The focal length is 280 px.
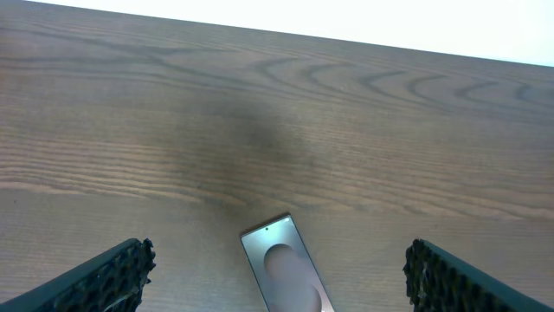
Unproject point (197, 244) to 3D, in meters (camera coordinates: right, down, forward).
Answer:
(-0.108, 0.117, 0.371)

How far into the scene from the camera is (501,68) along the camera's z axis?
1.969ft

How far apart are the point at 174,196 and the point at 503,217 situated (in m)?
0.512

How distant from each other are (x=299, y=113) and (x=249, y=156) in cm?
11.9

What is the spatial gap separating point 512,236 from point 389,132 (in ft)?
0.803

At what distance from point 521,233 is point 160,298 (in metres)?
0.537

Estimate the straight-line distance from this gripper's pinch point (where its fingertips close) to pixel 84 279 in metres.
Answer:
0.054

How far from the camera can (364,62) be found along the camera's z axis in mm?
553

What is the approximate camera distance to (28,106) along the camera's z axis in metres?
0.425

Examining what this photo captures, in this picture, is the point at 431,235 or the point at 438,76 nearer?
the point at 431,235

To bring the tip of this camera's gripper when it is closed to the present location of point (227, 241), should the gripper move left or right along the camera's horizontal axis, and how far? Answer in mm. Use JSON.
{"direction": "left", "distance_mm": 69}

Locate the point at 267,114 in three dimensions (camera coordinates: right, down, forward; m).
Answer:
(-0.020, -0.069, 0.472)

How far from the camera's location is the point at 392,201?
0.434m

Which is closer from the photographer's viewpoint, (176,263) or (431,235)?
(176,263)

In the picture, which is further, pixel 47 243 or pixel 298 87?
pixel 298 87

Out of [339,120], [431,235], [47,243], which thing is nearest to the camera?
[47,243]

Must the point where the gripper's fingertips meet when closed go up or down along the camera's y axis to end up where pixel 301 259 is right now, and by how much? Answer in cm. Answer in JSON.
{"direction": "down", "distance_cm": 10.2}

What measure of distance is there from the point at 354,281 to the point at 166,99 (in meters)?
0.396

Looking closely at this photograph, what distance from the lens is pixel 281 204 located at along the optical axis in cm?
40.9

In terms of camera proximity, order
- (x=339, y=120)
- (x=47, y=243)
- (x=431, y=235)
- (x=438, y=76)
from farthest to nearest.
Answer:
(x=438, y=76) → (x=339, y=120) → (x=431, y=235) → (x=47, y=243)

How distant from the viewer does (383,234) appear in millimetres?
410

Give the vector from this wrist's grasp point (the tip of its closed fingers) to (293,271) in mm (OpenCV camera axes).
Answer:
(20, 116, 268)

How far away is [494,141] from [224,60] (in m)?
0.517

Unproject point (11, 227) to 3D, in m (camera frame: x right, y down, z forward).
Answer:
(-0.338, 0.090, 0.352)

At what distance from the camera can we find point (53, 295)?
0.061 m

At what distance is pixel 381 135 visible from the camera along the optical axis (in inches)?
19.07

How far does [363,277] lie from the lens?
1.248 feet
